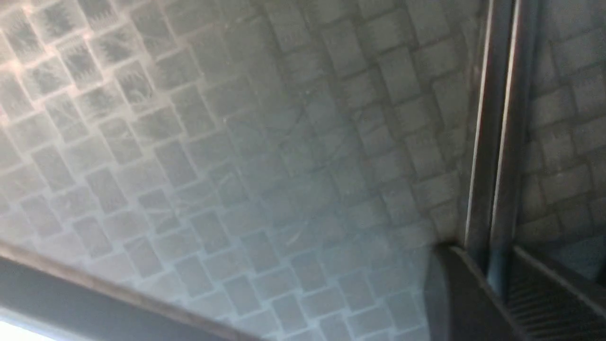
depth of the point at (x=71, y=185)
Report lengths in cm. 10.9 centimetres
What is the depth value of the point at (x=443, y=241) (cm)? 11.3 centimetres
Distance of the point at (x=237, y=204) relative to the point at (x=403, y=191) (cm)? 4.3 centimetres
